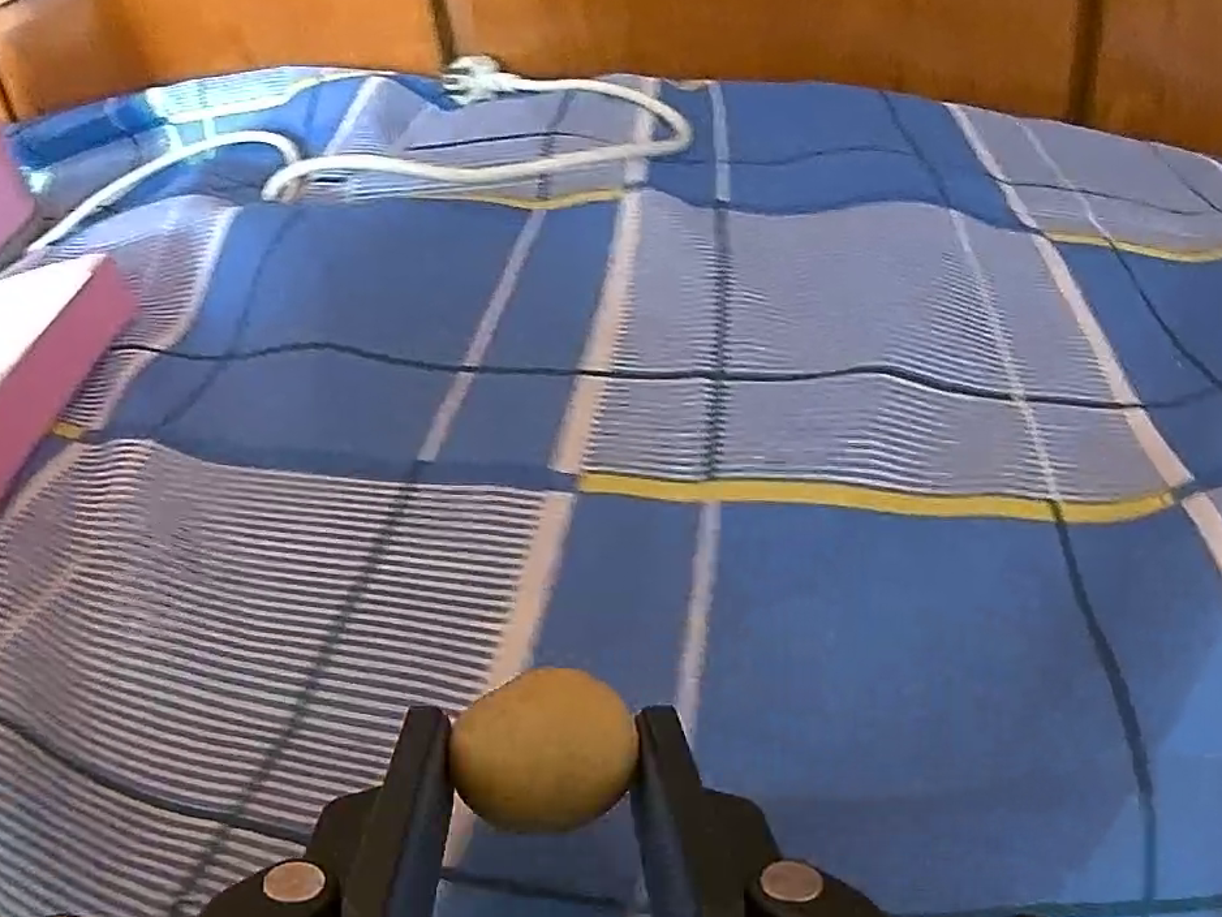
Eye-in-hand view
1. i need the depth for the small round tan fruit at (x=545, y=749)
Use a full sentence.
The distance from the camera to the small round tan fruit at (x=545, y=749) is 10 centimetres.
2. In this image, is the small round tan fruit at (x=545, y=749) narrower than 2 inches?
Yes.
